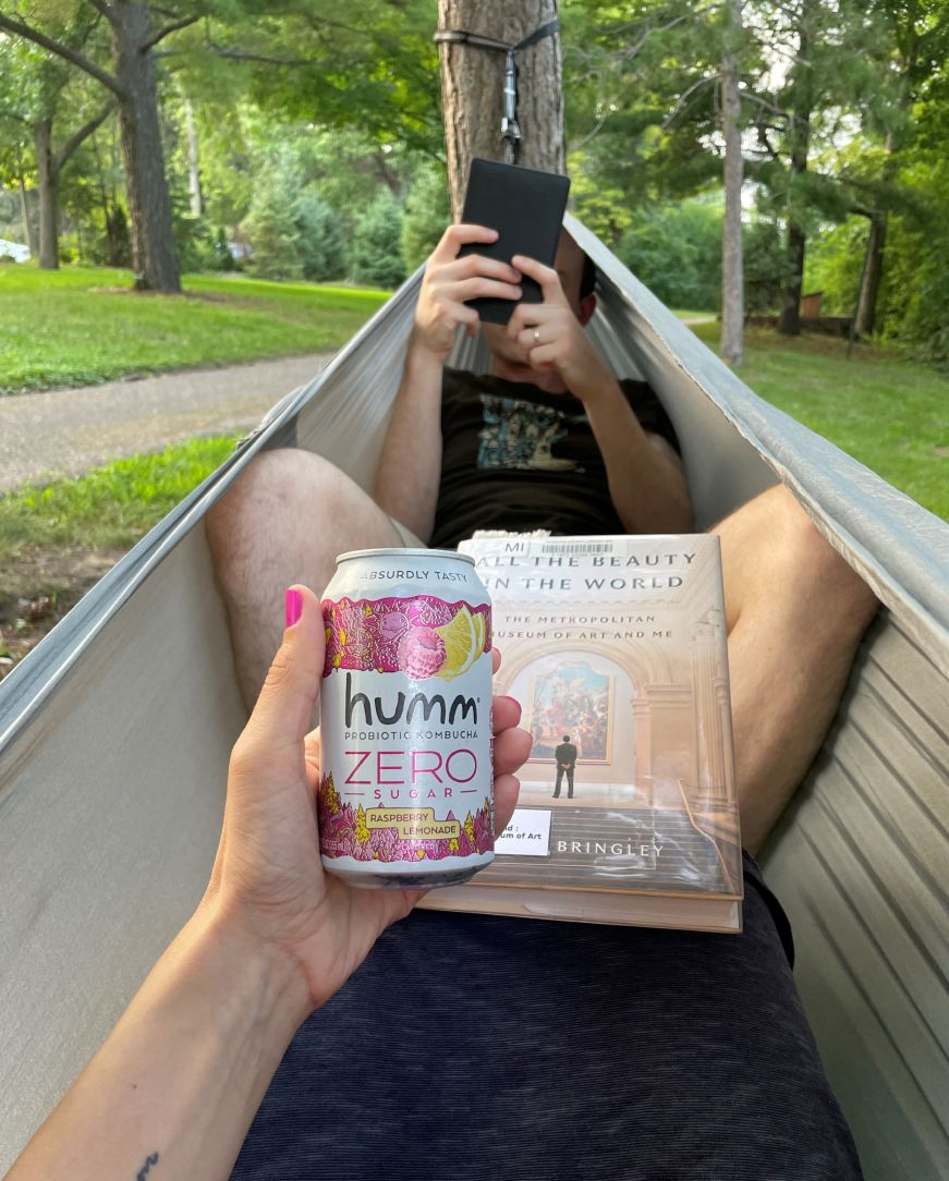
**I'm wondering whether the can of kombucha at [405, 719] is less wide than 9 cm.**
Yes

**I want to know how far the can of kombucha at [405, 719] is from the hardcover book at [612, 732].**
~18 cm

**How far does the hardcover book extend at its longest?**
~19 cm

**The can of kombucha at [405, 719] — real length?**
~13 cm

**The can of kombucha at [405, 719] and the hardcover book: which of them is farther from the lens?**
The hardcover book

